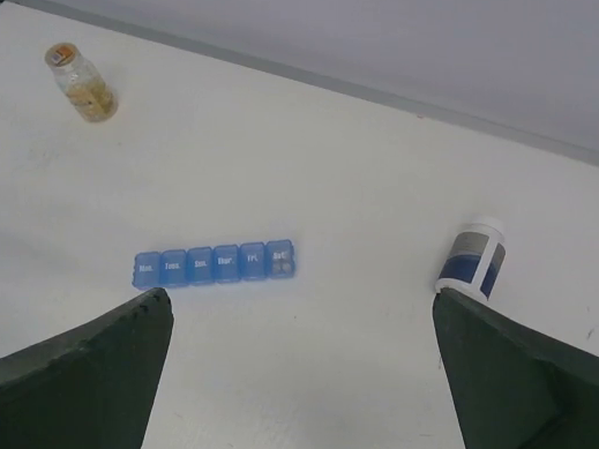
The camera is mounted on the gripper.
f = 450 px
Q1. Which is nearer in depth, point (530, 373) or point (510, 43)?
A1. point (530, 373)

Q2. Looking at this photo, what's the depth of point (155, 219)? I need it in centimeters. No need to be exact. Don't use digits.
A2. fifty-three centimetres

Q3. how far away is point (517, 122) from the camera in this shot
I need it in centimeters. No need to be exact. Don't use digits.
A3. fifty-five centimetres

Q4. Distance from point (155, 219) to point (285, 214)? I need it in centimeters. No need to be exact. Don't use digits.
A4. fifteen centimetres

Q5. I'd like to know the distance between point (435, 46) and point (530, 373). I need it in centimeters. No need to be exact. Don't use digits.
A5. forty-nine centimetres

